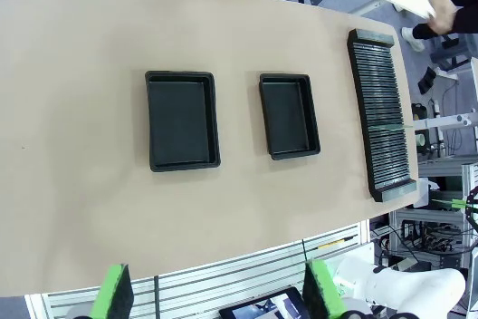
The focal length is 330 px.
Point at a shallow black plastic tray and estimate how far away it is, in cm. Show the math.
Location: (184, 142)
Edge pixels: (149, 121), (215, 118)
Apparent size = √((215 − 149)² + (121 − 118)²) = 66 px
Actual size ≈ 13.0 cm
Depth = focal length × actual size ÷ apparent size = 330 × 13.0 ÷ 66 = 65.0 cm
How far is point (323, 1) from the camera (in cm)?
194.7
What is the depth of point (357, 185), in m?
0.826
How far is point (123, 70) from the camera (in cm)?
59.7
